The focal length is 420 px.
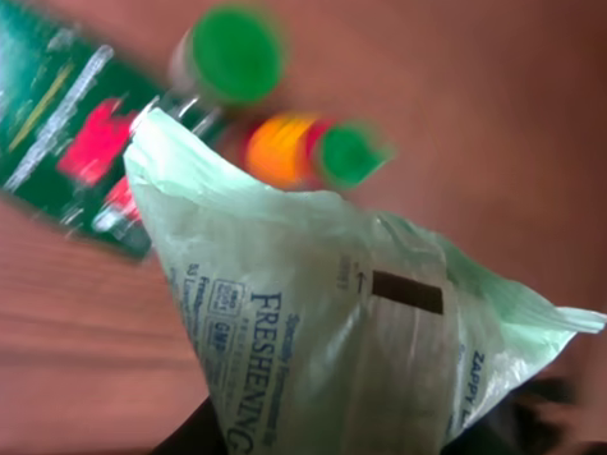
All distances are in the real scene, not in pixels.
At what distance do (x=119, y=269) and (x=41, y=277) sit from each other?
2.16 inches

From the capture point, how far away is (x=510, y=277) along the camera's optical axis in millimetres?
600

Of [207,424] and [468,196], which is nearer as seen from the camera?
[207,424]

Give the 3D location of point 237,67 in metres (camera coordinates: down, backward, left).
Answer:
(-0.112, -0.293, 0.046)

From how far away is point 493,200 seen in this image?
1.828 feet

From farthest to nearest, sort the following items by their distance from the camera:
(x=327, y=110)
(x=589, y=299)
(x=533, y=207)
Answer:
1. (x=589, y=299)
2. (x=533, y=207)
3. (x=327, y=110)

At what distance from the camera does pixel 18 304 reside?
1.103ft

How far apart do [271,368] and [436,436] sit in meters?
0.026

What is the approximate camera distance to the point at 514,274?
23.73 inches

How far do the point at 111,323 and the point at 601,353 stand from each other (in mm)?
843

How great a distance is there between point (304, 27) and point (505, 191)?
35.8cm

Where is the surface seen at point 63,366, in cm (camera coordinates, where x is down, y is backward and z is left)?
(11.4, -35.6, 19.7)

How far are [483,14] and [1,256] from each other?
22.16 inches

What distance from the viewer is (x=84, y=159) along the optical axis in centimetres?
33.2

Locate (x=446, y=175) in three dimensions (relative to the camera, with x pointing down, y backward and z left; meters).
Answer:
(-0.066, -0.511, -0.182)

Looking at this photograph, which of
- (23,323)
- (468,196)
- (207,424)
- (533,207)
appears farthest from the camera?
(533,207)

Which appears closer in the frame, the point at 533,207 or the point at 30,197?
the point at 30,197

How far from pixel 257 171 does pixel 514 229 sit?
0.429 m

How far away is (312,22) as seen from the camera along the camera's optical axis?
0.404 metres

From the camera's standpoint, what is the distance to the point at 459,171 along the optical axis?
521 mm

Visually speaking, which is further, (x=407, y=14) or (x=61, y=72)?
(x=407, y=14)

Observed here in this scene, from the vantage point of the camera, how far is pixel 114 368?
37.4 cm

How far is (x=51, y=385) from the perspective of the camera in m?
0.355
